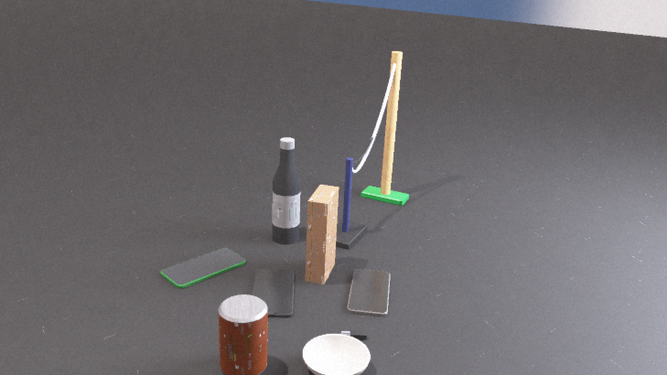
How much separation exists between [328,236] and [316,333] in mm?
205

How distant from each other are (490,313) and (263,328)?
452mm

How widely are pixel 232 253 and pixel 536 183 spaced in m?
0.93

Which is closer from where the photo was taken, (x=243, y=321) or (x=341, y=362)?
(x=243, y=321)

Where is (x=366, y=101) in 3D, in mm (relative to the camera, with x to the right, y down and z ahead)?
(133, -346, 2547)

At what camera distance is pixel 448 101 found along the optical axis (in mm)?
2622

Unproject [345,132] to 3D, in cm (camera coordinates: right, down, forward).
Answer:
(4.1, -19.0, 215.6)

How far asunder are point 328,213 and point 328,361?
0.954 ft

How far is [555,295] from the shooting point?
1.23 m

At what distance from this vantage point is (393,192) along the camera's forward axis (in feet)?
5.37

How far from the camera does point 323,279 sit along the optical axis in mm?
1220

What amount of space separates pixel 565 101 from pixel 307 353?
82.99 inches

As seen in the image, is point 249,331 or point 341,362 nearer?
point 249,331

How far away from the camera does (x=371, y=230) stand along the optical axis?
146.0cm

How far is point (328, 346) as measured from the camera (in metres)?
1.02

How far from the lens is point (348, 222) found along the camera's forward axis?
1.40 meters

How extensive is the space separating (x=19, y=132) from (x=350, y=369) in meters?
1.52

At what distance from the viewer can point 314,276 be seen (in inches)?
48.15

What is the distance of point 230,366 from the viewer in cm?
94.8

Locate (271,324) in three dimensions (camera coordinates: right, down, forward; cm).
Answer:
(-10.9, 23.9, 109.5)
